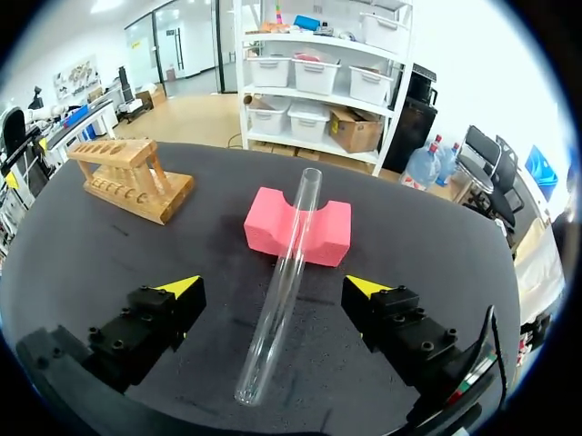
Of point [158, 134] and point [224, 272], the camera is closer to point [224, 272].
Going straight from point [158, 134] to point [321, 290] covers 262 cm.
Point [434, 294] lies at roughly 13 cm from the camera.
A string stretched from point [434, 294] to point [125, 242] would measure 34 cm.
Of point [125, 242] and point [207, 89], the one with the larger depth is point [207, 89].
